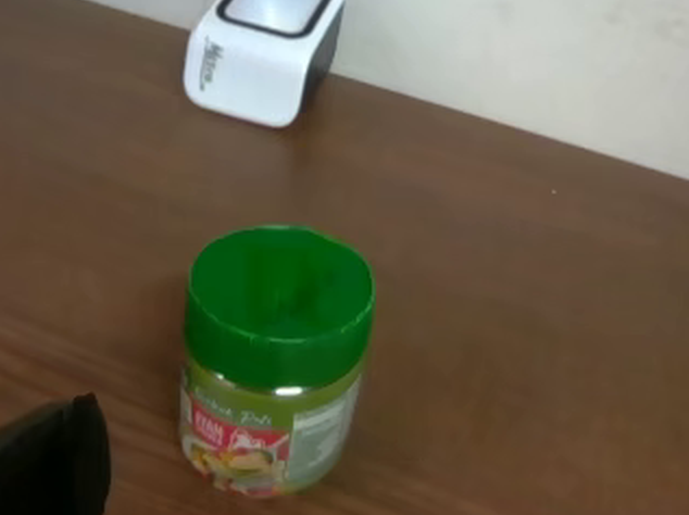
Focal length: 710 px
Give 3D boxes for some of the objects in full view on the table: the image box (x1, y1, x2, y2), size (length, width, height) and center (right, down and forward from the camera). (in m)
green lidded jar: [178, 226, 374, 498], [0.062, 0.057, 0.086], [-0.026, 0.043, 0.280] m

